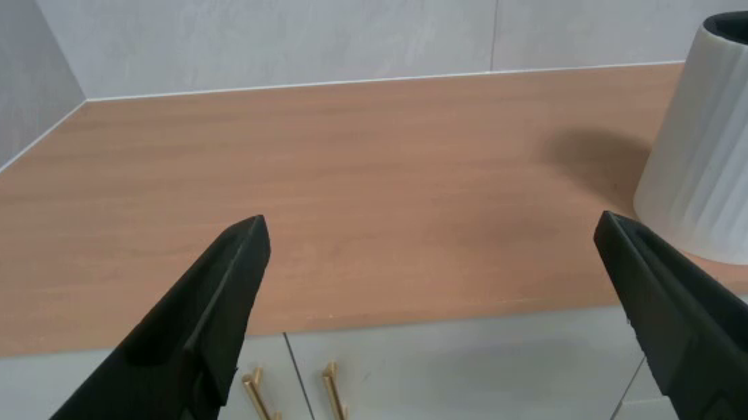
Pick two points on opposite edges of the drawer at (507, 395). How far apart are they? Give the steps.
Physical size ≈ 40.7 cm
Endpoints: (313, 412), (627, 385)
Size in the image = √((627 − 313)² + (412 − 385)²) = 315 px
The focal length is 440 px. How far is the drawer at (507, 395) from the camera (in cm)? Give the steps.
Distance from the camera = focal length × physical size ÷ size in the image = 440 × 40.7 ÷ 315 = 56.9 cm
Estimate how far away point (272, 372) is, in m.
0.455
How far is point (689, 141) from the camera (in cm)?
40.6
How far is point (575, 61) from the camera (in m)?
0.871
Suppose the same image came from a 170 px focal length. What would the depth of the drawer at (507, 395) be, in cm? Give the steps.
Distance from the camera = focal length × physical size ÷ size in the image = 170 × 40.7 ÷ 315 = 22.0 cm
